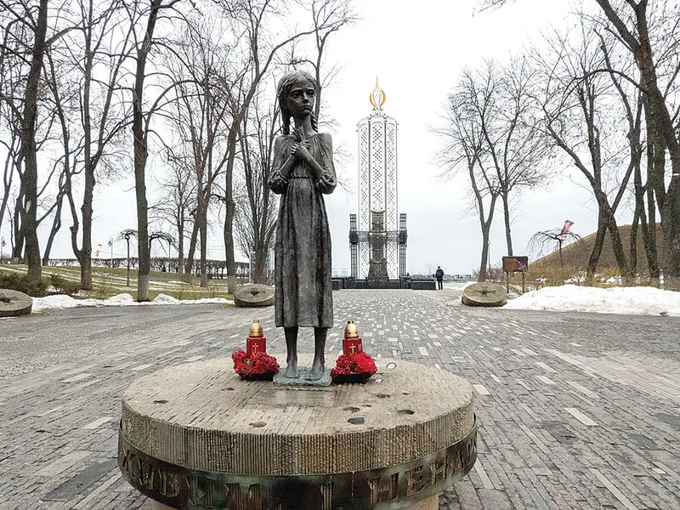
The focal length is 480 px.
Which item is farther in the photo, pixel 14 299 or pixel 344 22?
pixel 344 22

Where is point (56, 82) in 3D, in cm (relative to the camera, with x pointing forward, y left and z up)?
(1528, 907, 551)

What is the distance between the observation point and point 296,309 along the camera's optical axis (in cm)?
306

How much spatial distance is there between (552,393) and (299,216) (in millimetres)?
3529

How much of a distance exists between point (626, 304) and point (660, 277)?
21.5ft

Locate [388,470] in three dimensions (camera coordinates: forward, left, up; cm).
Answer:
(207, -21, -94)

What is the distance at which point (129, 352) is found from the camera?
7305mm

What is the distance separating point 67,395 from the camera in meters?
4.89

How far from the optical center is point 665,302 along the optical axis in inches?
500

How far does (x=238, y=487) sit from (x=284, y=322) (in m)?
1.20

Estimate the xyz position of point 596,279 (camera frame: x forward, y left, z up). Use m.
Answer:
(17.80, -9.55, -0.90)

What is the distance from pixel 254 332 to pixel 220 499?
4.71 ft

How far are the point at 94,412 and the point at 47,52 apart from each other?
43.7 ft

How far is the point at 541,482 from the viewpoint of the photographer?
294 cm

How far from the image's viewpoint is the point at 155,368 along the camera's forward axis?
6.05 m

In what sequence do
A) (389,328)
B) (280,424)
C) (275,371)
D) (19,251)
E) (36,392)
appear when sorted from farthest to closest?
(19,251) > (389,328) > (36,392) > (275,371) > (280,424)

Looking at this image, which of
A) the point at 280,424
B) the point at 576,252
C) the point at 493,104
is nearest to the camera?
the point at 280,424

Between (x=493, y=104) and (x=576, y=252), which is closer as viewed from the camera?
(x=493, y=104)

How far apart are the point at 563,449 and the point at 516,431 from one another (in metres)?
0.44

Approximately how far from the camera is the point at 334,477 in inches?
79.0

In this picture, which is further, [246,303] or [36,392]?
[246,303]

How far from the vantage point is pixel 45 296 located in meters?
15.8

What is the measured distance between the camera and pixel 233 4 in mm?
15758
